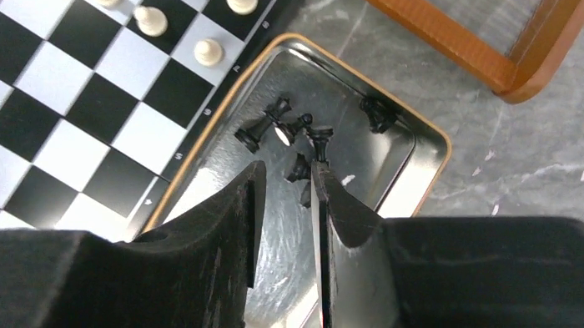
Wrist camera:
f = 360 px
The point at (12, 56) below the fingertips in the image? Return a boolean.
False.
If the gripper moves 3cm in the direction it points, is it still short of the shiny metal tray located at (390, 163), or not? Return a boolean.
true
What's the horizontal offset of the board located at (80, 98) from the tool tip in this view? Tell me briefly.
It comes to 12.4cm to the left.
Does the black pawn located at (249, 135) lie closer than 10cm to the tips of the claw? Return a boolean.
true
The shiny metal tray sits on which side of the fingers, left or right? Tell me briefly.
Looks like right.
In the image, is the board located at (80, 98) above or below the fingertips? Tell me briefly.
In the image, the board located at (80, 98) is above the fingertips.
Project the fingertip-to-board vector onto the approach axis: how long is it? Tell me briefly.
Roughly 6.5cm ahead of the tips.
